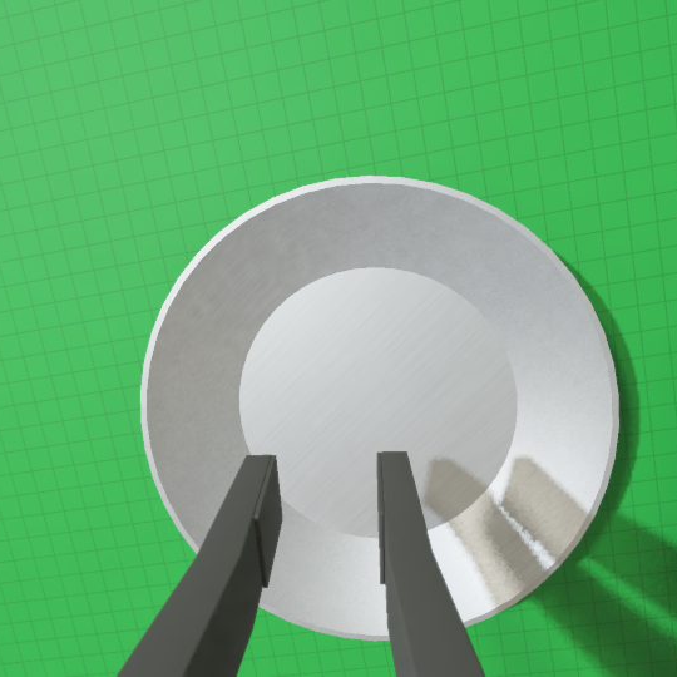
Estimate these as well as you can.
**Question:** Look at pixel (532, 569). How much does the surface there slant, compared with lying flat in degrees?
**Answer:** Approximately 41 degrees.

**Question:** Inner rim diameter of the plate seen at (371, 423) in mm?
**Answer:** Approximately 141 millimeters.

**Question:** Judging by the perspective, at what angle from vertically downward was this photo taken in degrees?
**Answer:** Approximately 12 degrees.

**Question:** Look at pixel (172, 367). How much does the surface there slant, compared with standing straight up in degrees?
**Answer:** Approximately 53 degrees.

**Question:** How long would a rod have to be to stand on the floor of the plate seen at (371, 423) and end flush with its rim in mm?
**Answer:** Approximately 17 millimeters.

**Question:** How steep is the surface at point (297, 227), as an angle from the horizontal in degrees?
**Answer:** Approximately 36 degrees.

